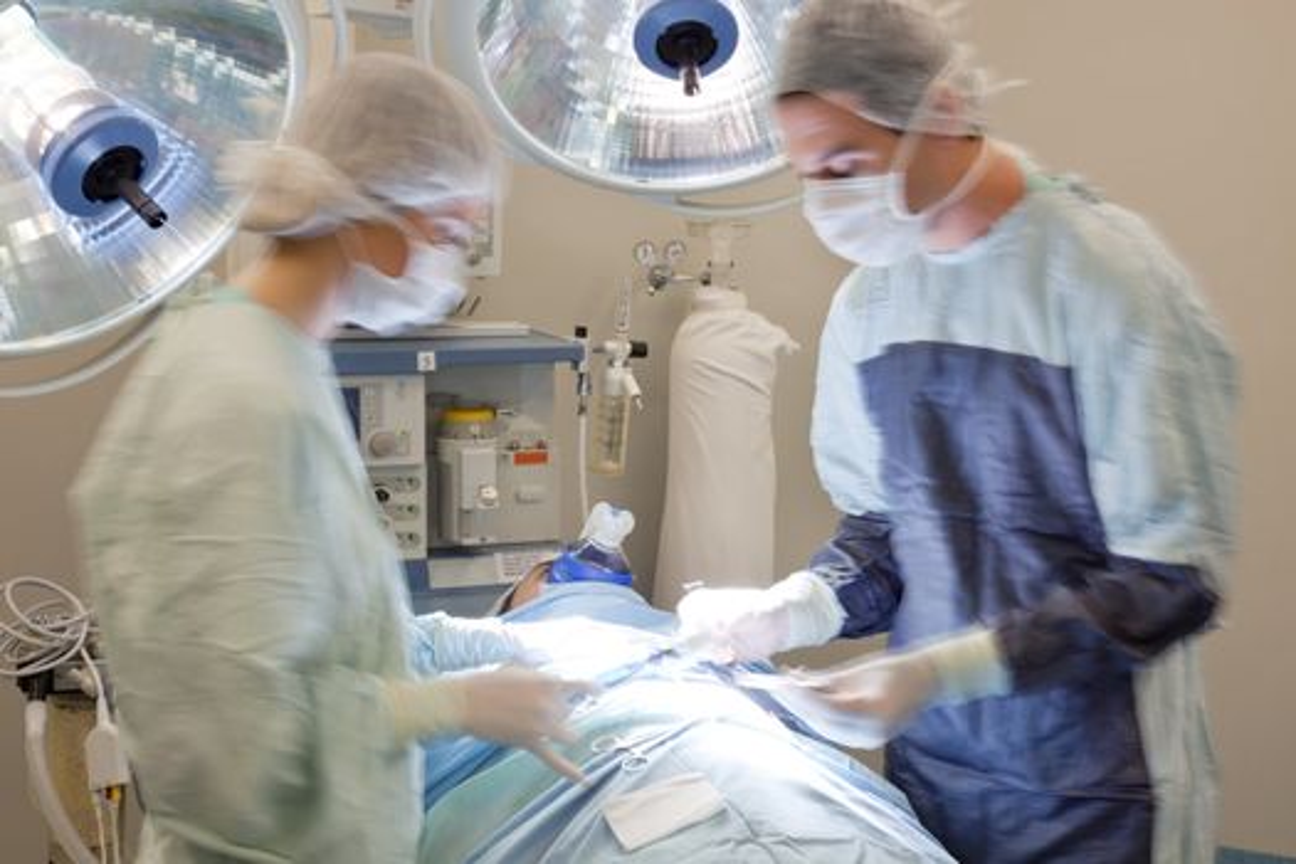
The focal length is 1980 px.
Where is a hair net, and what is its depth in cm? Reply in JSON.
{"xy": [366, 151], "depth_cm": 221.1}
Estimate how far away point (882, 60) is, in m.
2.341
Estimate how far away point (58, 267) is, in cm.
214.6
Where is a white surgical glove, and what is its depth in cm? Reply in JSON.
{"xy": [904, 687], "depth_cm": 232.1}
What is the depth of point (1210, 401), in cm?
224.1
